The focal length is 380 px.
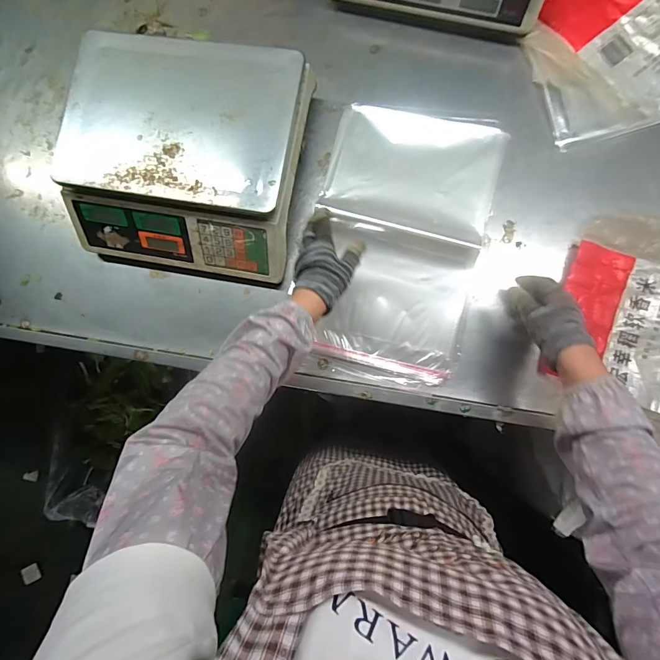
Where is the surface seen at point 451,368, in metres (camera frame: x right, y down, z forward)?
(0.177, 0.057, 0.550)

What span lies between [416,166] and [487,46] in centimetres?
21.6

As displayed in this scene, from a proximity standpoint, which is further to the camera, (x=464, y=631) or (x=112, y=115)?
(x=112, y=115)

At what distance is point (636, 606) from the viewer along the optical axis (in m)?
0.29

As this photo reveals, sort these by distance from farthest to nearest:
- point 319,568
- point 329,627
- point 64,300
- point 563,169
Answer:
point 64,300
point 563,169
point 319,568
point 329,627

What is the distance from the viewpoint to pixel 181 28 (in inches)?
25.58

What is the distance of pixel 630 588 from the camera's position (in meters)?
0.31

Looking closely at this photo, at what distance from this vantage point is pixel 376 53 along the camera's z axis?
0.60 metres

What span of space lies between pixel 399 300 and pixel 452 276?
0.289 feet

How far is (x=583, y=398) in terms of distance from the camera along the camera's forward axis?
39.5cm

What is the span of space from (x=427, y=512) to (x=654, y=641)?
0.22m

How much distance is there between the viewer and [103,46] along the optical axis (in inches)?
20.50

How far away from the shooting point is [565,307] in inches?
17.07

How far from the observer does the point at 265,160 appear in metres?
0.50

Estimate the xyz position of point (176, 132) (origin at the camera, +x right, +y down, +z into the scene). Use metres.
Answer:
(-0.208, -0.268, 0.512)

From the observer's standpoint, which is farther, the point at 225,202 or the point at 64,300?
the point at 64,300

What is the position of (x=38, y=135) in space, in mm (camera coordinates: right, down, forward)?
(-512, -342, 664)

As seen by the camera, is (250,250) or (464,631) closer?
(464,631)

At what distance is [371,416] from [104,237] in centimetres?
100.3

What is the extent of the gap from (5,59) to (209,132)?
0.49 m

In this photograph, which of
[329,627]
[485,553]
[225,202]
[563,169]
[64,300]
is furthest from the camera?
[64,300]

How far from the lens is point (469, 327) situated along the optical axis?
560mm

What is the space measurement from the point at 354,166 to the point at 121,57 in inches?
13.87
